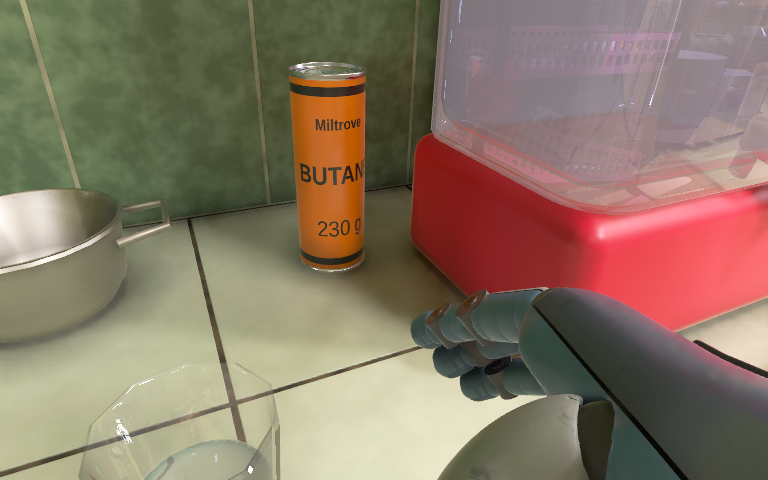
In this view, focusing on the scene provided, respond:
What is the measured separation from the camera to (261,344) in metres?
0.379

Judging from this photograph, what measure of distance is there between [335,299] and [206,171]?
9.63 inches

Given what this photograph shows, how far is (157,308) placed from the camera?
1.365 ft

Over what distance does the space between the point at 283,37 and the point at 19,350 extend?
0.388 meters

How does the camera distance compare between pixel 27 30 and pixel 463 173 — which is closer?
pixel 463 173

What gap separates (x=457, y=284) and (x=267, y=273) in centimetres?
18.6

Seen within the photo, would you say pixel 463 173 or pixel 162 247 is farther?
pixel 162 247

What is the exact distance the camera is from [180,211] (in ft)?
1.855

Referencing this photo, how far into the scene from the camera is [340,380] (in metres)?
0.347

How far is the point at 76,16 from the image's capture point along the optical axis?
0.443 m

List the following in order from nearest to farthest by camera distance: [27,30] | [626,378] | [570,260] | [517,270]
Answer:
[626,378] < [570,260] < [517,270] < [27,30]

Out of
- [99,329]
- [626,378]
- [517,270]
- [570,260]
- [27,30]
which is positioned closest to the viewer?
[626,378]

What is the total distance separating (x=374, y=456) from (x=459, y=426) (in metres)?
0.061

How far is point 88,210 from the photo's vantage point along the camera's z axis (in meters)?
0.455

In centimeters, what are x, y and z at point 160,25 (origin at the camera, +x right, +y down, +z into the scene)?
(-22.3, -21.4, 47.4)

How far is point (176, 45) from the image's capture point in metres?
0.488

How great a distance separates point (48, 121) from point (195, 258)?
7.65 inches

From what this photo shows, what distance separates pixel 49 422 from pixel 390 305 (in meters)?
0.261

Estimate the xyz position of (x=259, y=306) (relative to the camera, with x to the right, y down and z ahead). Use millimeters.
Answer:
(-111, 59, 423)

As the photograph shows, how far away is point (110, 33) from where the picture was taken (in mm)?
460

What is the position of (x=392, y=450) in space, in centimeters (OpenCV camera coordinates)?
(0.5, 13.1, 29.7)

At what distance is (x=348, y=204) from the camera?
0.444 metres

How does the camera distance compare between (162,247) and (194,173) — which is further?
(194,173)
